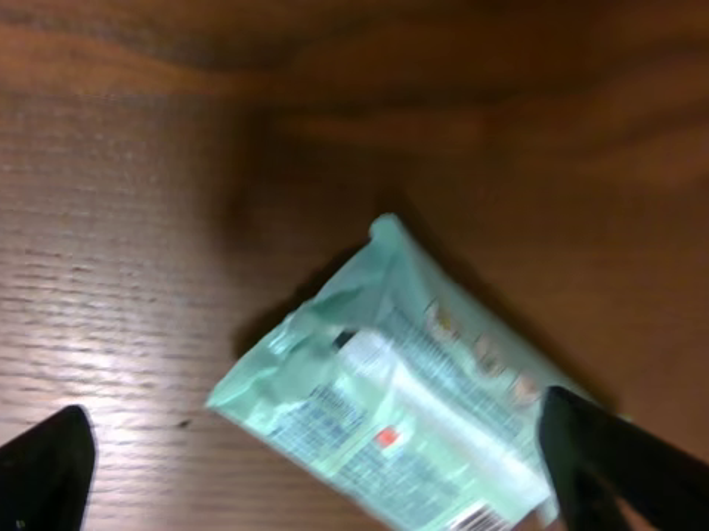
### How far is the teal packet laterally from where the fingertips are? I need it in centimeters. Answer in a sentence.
I'd say 2.5 cm right.

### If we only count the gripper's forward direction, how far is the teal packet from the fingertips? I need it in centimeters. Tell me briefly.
Approx. 4.1 cm.

